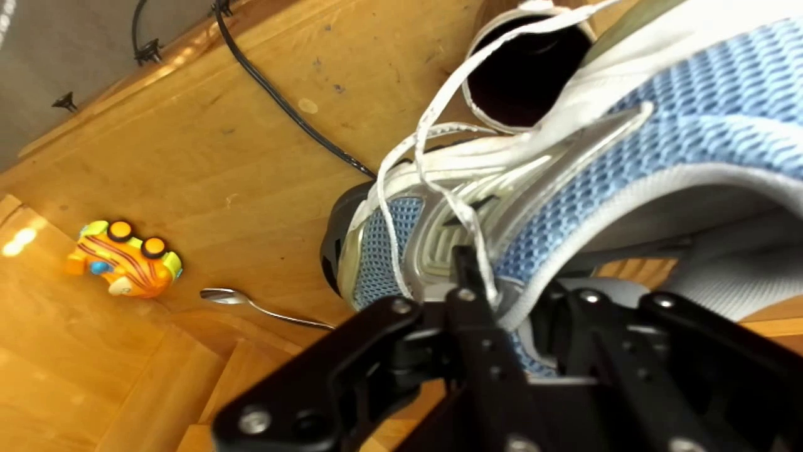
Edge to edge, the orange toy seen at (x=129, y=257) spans 78 mm.
